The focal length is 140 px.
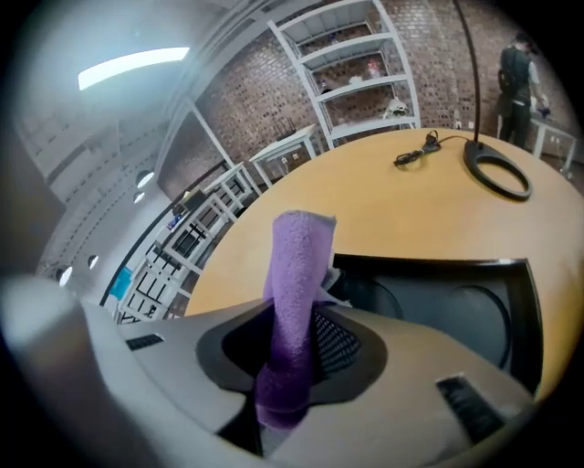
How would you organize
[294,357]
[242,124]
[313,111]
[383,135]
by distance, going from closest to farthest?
[294,357] → [383,135] → [313,111] → [242,124]

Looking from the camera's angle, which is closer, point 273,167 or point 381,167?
point 381,167

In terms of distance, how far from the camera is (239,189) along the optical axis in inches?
118.76

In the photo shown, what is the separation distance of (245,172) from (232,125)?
1.078 metres

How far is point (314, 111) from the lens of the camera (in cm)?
157.6

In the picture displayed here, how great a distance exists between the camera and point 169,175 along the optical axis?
3.417 metres

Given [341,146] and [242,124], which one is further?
[242,124]

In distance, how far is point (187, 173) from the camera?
3.234 meters

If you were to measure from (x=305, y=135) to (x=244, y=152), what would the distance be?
5.813ft

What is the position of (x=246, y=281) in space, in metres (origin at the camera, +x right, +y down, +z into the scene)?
(-0.075, 0.081, 0.209)

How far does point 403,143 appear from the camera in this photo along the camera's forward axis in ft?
0.919

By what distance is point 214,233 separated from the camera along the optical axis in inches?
93.82

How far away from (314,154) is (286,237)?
153.1cm

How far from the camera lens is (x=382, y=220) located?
0.169 meters

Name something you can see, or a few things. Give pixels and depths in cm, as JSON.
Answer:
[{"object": "purple cloth", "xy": [297, 275], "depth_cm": 9.2}]

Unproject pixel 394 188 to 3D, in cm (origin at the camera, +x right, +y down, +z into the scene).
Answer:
(17.0, -7.2, 19.6)

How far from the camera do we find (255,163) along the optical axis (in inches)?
64.56

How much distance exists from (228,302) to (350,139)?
83.24 inches
